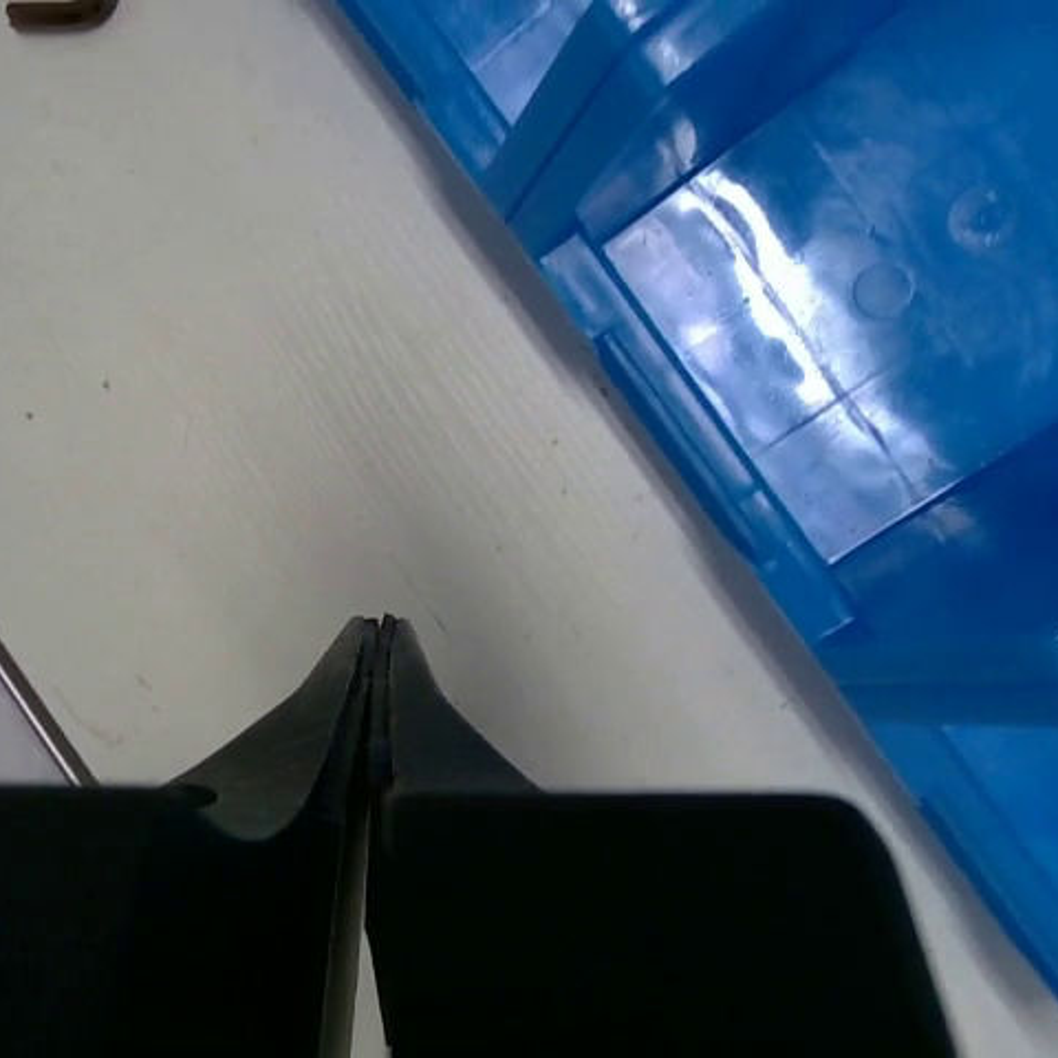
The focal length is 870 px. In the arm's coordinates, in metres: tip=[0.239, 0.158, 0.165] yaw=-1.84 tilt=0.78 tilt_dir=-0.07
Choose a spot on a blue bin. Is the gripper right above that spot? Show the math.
Blue bin: pixel (814, 287)
Going straight down, the gripper lands at: (482, 535)
Offset right in the image ≈ 0.101 m
Offset up in the image ≈ 0.081 m
Image right, in the arm's axes = (cos(yaw), sin(yaw)) = (cos(-1.84), sin(-1.84)) = (-0.266, -0.964)
Image up, in the arm's axes = (-sin(yaw), cos(yaw)) = (0.964, -0.266)
Move = offset right · image right + offset up · image up = 0.101 · (-0.266, -0.964) + 0.081 · (0.964, -0.266) = (0.051, -0.119) m
Goal = tip + move = (0.239, 0.158) + (0.051, -0.119) = (0.290, 0.039) m
Length of the move = √(0.051² + (-0.119)²) = 0.129 m
Lined up (within 0.02 m)? 0.129 ≥ 0.02, so no
